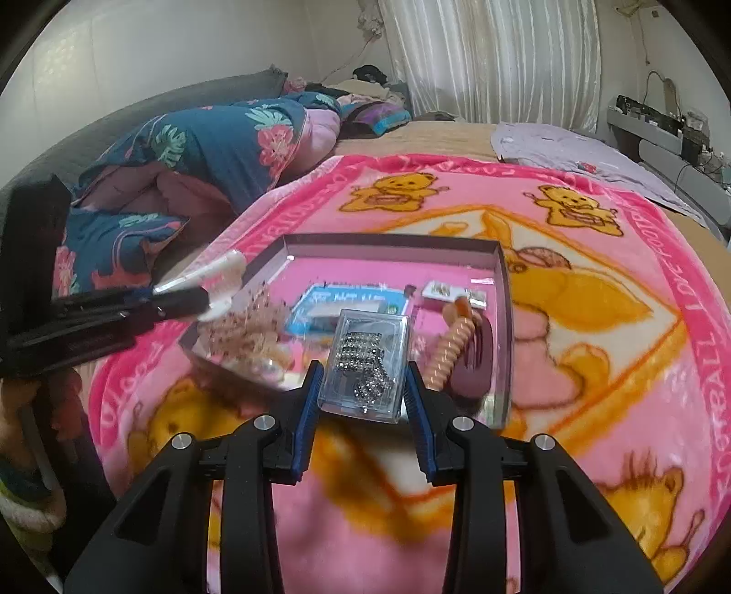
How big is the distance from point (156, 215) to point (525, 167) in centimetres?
87.9

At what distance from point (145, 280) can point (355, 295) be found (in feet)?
1.490

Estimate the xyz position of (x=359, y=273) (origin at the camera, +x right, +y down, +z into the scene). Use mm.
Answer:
(-4, -34, 349)

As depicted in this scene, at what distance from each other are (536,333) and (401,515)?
202 millimetres

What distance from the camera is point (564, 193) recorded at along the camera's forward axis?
1.485ft

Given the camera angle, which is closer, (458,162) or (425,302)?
(425,302)

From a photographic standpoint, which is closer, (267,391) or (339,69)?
(267,391)

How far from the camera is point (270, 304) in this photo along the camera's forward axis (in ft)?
0.900

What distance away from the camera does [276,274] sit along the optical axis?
384 mm

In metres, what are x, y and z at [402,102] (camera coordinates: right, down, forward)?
(0.332, -1.662, 1.916)

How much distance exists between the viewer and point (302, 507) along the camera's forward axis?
5.94 inches

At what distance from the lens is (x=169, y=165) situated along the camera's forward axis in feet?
1.386

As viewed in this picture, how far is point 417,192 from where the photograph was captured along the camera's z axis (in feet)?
1.728

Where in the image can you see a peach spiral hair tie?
[452, 347]

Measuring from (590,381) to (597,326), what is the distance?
74 millimetres

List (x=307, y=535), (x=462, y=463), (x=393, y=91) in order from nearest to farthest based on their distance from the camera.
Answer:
(x=462, y=463)
(x=307, y=535)
(x=393, y=91)

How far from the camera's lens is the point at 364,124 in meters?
1.118

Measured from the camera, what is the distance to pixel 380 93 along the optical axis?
5.945ft

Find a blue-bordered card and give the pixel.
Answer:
(347, 301)
